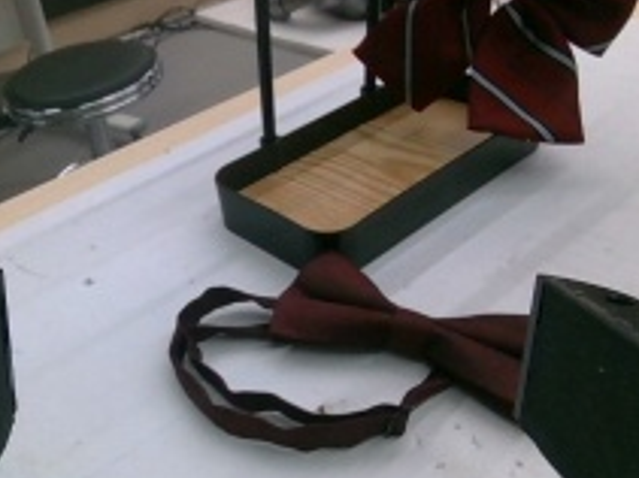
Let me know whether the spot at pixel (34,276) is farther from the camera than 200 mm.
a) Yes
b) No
a)
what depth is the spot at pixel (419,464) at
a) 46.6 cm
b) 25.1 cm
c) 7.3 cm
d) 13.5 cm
b)
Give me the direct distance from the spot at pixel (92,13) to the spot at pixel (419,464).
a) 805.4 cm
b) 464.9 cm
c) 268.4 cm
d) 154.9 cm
c)
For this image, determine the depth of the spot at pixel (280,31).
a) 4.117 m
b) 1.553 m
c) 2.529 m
c)
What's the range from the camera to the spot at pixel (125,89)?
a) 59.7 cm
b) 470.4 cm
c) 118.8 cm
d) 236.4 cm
c)
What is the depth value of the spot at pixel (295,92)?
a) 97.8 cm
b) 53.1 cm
b)
